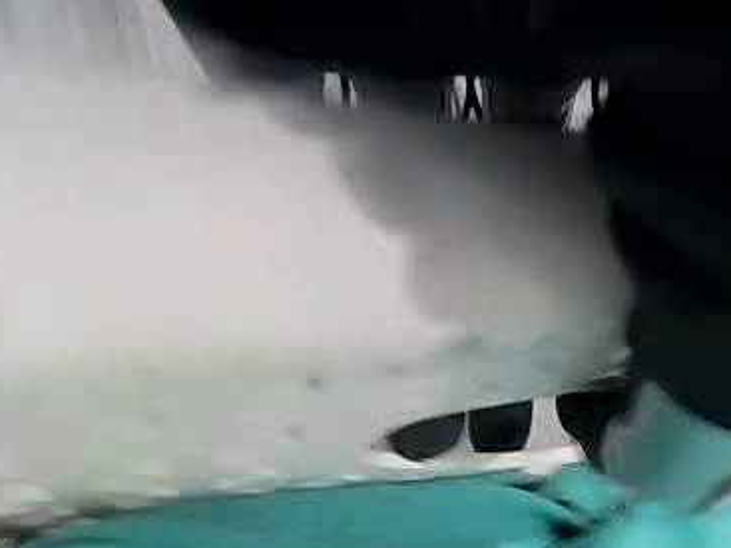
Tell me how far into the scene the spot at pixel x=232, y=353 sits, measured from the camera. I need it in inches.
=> 2.7 inches
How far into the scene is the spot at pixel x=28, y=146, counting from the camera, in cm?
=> 6.7 centimetres
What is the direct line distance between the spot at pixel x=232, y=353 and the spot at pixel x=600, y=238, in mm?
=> 43 millimetres
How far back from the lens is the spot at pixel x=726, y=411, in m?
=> 0.065 metres
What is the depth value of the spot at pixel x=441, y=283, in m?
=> 0.070 metres
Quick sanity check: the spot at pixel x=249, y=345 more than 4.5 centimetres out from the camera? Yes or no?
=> yes
